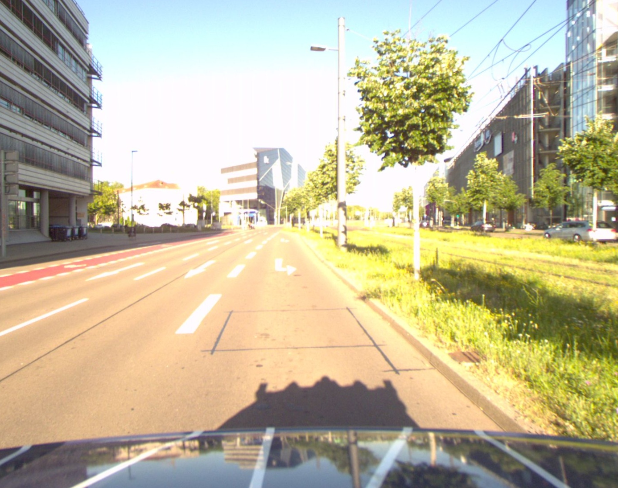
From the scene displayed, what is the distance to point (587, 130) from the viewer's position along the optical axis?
21.5 meters

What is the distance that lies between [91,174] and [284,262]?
36.7 meters

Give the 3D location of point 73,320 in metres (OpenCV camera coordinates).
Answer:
(-4.26, 1.37, 6.96)

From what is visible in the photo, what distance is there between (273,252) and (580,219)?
46516 mm

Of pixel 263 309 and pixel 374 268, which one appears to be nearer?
pixel 263 309

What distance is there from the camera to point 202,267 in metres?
15.0

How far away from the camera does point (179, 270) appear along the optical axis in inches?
565

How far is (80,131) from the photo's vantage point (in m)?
36.1

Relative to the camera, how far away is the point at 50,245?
2714 cm

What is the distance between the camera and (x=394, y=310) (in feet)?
22.3

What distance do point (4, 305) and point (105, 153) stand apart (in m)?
40.3

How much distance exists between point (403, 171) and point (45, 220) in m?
31.4

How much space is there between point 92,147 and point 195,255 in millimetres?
31190

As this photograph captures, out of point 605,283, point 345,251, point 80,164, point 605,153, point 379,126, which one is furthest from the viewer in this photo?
point 80,164

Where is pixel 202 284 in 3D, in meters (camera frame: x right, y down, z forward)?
(-2.96, 1.09, 10.82)

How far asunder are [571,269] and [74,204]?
38.1m

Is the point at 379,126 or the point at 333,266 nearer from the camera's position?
the point at 379,126

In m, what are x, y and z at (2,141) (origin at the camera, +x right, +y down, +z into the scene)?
(-19.36, -6.40, 23.44)

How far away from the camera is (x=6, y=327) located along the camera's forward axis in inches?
258

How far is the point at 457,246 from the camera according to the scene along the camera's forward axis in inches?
1013

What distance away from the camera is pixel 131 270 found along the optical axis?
14397 millimetres

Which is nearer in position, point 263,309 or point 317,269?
point 263,309

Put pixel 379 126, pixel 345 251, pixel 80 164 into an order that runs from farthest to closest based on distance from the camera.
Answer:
pixel 80 164 > pixel 345 251 > pixel 379 126
